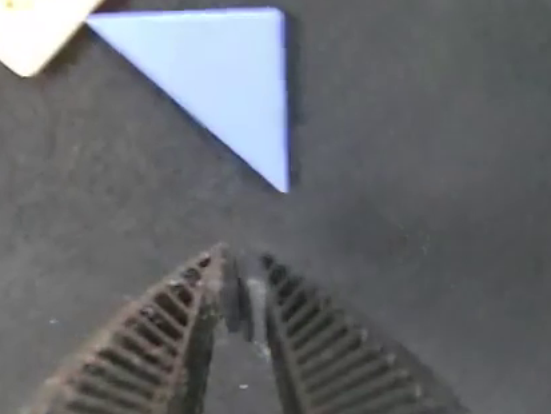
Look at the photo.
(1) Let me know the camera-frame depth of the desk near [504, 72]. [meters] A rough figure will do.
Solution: 0.17 meters.
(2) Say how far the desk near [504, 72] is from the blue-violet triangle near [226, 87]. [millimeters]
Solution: 80 millimeters.
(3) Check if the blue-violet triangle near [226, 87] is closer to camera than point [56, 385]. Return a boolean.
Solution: False
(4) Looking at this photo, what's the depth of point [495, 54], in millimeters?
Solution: 169 millimeters.
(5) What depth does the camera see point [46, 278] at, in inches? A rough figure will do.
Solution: 7 inches.
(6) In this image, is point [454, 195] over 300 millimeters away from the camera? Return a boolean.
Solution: False
